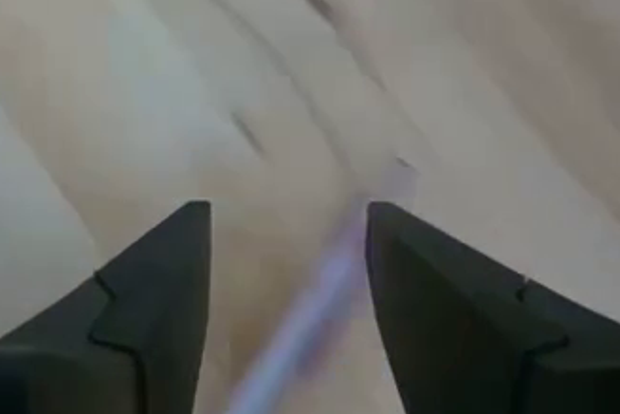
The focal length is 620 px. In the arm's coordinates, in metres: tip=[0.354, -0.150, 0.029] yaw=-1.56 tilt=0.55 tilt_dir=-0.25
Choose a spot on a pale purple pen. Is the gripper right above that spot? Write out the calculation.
Pale purple pen: pixel (325, 302)
Where the gripper would land: (250, 222)
Offset right in the picture ≈ 0.019 m
Offset up in the picture ≈ -0.019 m
Picture right, in the arm's axes = (cos(yaw), sin(yaw)) = (cos(-1.56), sin(-1.56)) = (0.011, -1.000)
Picture up, in the arm's axes = (-sin(yaw), cos(yaw)) = (1.000, 0.011)
Move = offset right · picture right + offset up · picture up = 0.019 · (0.011, -1.000) + (-0.019) · (1.000, 0.011) = (-0.019, -0.019) m
New position = tip + move = (0.354, -0.150) + (-0.019, -0.019) = (0.335, -0.169) m
Length of the move = √((-0.019)² + (-0.019)²) = 0.027 m
Lined up (within 0.02 m)? 0.027 ≥ 0.02, so no
